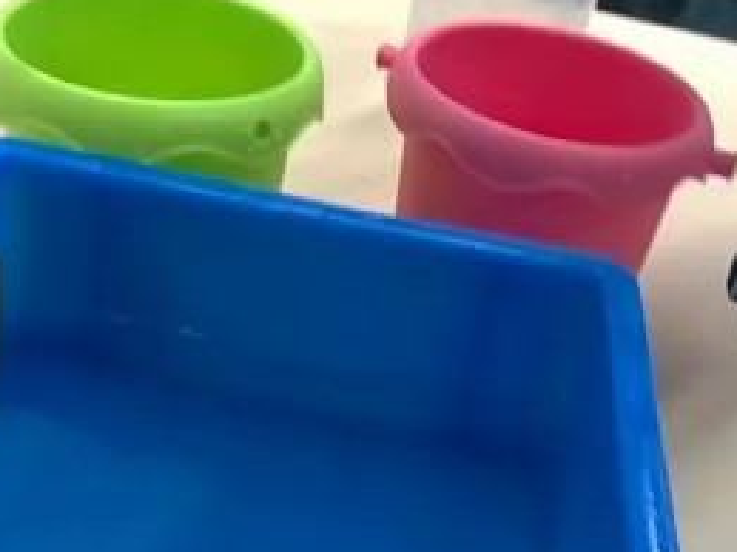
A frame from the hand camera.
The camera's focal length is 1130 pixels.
Of the spot at pixel (581, 280) and the spot at pixel (476, 214), which lies nearer to the camera?
The spot at pixel (581, 280) is nearer.

Of the spot at pixel (712, 172) and the spot at pixel (214, 186), which lies nearer to the camera?
The spot at pixel (214, 186) is nearer.

How far is the spot at pixel (123, 186) from where the picture was taken? No need to be exact.
Roughly 322 mm from the viewpoint.

Where along the depth axis is the spot at pixel (89, 294), counting from the camera? No need to be exact.
That's 338 mm.

Camera distance of the spot at pixel (303, 83)? No need to be exact.
The depth is 361 mm.

How far is the spot at pixel (581, 280) located from the spot at pixel (476, 214)? No need to be exact.
It comes to 73 mm.

How much distance lies between the spot at pixel (123, 186) and the spot at pixel (303, 83), point to point? No need to be exact.
About 73 mm apart.

